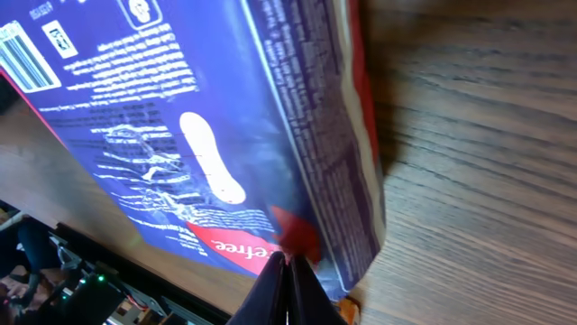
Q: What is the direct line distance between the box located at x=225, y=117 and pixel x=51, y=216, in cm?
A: 59.7
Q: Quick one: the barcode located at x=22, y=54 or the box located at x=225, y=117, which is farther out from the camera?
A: barcode
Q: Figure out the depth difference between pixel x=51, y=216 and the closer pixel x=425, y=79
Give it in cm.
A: 41.1
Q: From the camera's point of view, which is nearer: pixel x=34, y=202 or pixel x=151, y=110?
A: pixel x=151, y=110
